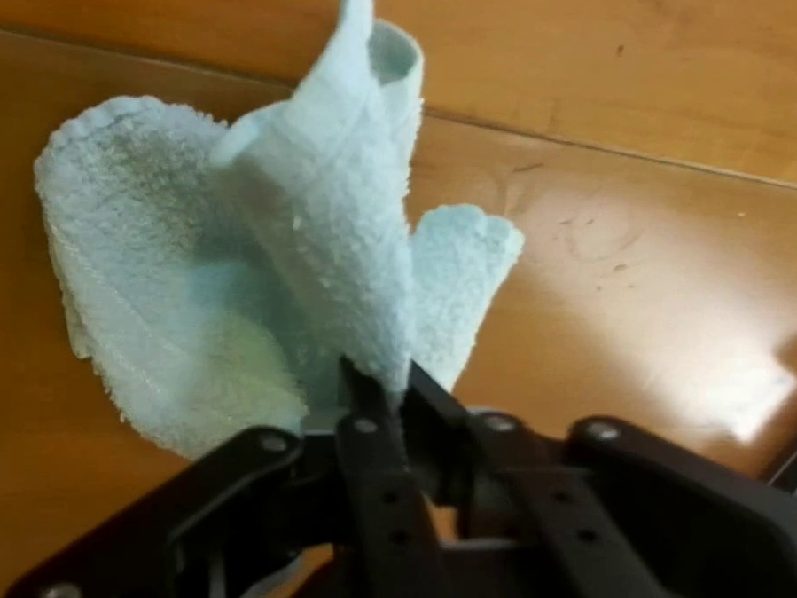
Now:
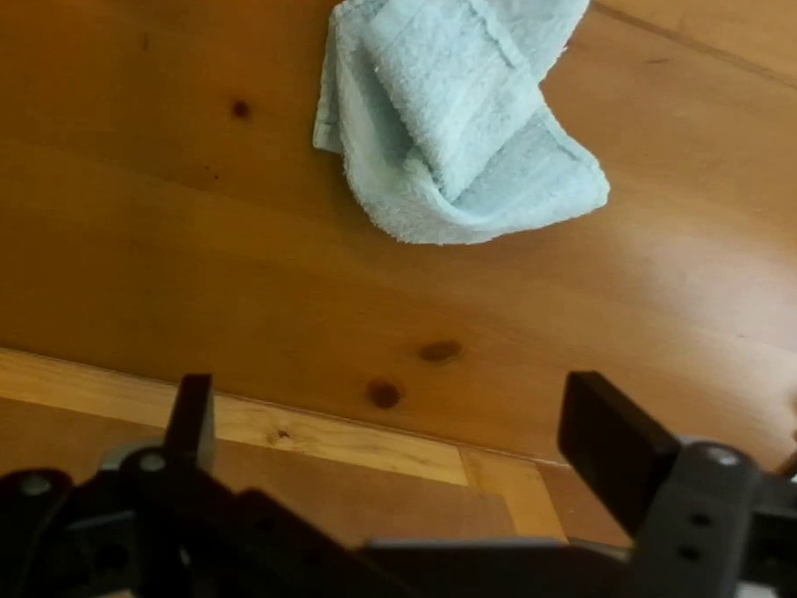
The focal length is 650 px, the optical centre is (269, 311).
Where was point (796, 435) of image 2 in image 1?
hidden
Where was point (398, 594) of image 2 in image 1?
on the gripper
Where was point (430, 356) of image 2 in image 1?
hidden
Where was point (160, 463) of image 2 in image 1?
on the gripper
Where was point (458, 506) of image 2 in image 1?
out of view
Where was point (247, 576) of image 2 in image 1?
on the gripper
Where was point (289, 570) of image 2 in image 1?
on the gripper
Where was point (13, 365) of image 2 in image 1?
out of view
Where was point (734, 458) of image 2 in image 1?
on the gripper
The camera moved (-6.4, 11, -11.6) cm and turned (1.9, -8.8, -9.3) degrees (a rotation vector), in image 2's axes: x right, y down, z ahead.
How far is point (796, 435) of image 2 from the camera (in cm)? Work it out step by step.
In image 1: hidden, so can't triangulate
Depth by eye ≈ 54.1 cm
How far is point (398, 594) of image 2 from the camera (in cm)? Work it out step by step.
In image 1: it moves with the camera, so can't triangulate
Depth by eye ≈ 7.5 cm
